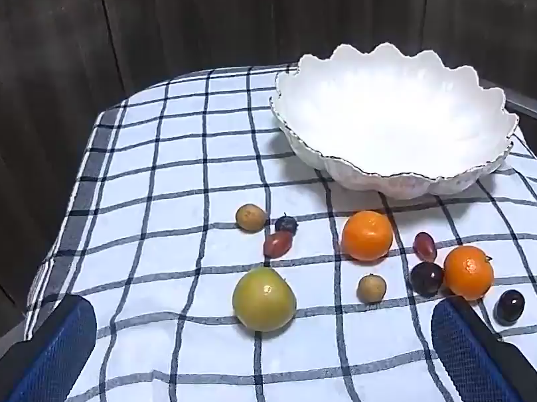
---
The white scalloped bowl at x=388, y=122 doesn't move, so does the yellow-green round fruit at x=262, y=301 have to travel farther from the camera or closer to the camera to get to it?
farther
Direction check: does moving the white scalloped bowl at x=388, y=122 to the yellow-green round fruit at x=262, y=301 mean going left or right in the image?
left
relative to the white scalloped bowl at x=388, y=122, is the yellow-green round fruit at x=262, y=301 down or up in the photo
down
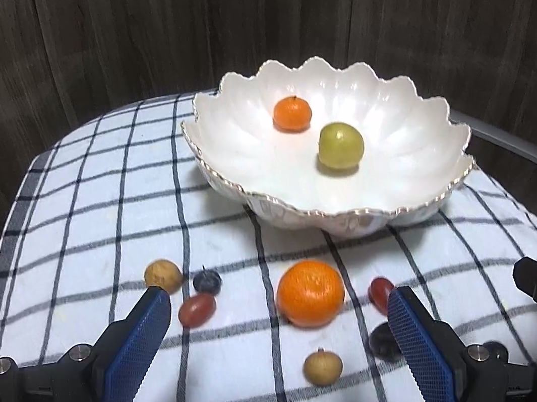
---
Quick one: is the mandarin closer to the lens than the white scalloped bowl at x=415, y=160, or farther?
closer
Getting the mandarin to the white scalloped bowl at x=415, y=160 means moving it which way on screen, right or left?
right
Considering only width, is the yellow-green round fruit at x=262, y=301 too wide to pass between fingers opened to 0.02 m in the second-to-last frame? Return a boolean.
true
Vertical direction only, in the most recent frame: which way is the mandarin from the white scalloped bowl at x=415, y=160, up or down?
down
